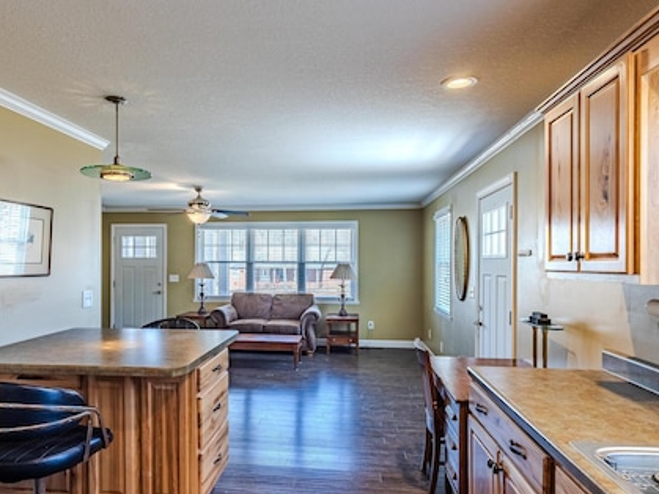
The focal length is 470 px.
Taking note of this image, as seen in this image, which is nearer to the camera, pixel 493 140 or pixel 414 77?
pixel 414 77

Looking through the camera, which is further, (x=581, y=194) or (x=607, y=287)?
(x=607, y=287)

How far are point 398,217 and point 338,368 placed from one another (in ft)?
9.37

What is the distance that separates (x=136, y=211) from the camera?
316 inches

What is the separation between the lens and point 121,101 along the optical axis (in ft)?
8.83

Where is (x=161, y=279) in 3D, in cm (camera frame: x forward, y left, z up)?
(799, 298, -57)

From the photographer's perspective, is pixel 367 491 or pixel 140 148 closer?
pixel 367 491

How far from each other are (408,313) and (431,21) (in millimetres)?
6183

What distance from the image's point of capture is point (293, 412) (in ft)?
14.0

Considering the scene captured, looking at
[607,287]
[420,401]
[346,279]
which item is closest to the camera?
[607,287]

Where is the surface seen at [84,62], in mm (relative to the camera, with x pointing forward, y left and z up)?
(2165, 1176, 881)

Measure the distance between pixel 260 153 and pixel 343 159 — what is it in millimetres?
790

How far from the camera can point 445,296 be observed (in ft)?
20.3

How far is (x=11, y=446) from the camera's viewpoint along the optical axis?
1860mm

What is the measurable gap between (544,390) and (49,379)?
2296 millimetres

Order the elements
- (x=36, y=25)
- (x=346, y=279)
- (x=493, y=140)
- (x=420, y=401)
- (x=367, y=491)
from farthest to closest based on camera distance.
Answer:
(x=346, y=279) > (x=420, y=401) > (x=493, y=140) > (x=367, y=491) > (x=36, y=25)

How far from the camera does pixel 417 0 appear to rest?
1.77 m

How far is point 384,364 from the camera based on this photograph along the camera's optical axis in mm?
6405

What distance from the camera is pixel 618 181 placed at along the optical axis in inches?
64.0

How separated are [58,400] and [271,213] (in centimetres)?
637

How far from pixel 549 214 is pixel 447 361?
1.37 metres

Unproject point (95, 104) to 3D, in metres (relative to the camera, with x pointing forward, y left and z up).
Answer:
(2.74, 1.42, 0.86)

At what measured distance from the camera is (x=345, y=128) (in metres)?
3.39
